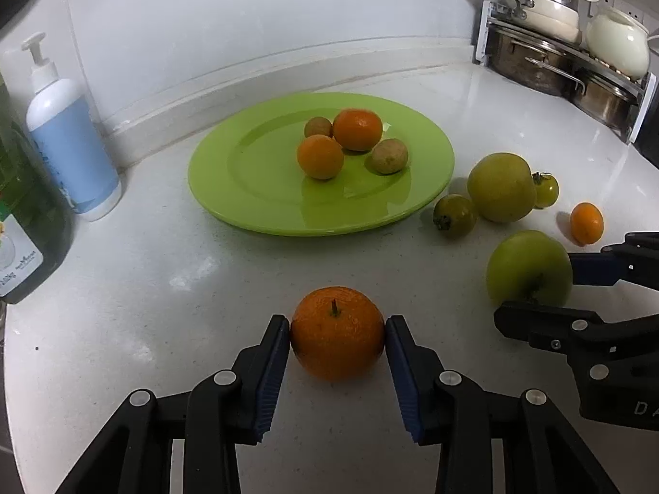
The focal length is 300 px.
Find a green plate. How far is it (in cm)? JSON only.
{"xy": [225, 190], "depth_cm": 19.9}
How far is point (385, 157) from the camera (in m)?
0.206
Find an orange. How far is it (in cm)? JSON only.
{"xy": [337, 339], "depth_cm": 10.5}
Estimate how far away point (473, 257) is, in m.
0.173
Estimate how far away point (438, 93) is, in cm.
36.8
